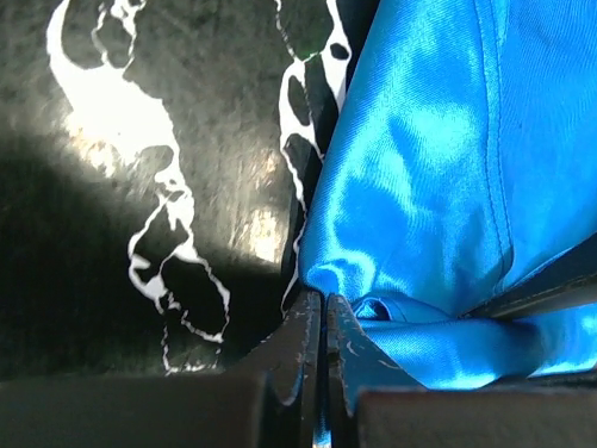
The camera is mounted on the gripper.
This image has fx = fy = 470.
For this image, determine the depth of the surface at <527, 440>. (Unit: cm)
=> The estimated depth of the surface at <527, 440> from the camera is 3.0 cm.
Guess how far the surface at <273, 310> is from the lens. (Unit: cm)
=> The surface at <273, 310> appears at a camera distance of 14.5 cm.
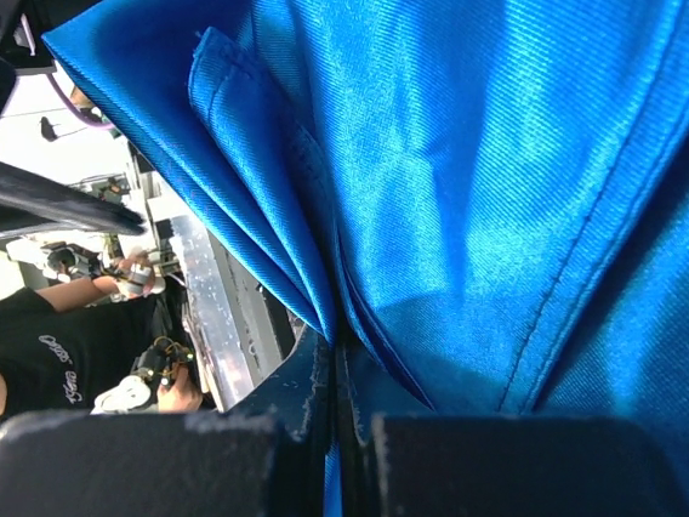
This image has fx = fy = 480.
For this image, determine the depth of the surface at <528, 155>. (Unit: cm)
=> The estimated depth of the surface at <528, 155> from the camera is 7.3 cm.
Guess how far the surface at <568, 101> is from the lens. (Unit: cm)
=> The surface at <568, 101> appears at a camera distance of 6.6 cm.
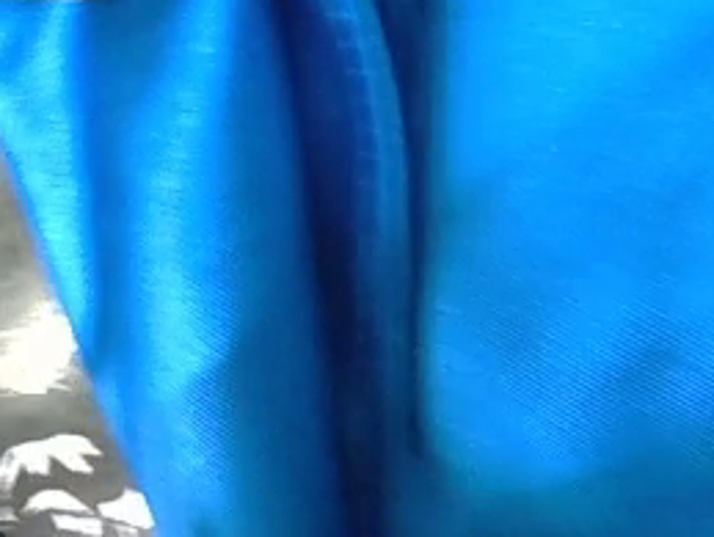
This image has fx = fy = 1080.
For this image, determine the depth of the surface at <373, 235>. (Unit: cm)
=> The estimated depth of the surface at <373, 235> from the camera is 14.4 cm.
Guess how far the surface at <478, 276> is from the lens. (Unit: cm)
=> The surface at <478, 276> appears at a camera distance of 14.1 cm.
